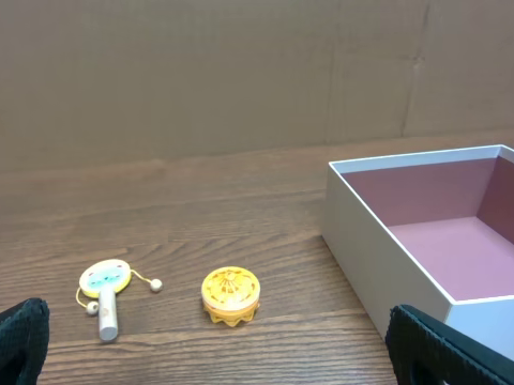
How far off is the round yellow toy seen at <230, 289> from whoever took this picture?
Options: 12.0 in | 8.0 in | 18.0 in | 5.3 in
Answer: 12.0 in
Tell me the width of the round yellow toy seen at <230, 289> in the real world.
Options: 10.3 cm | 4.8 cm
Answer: 4.8 cm
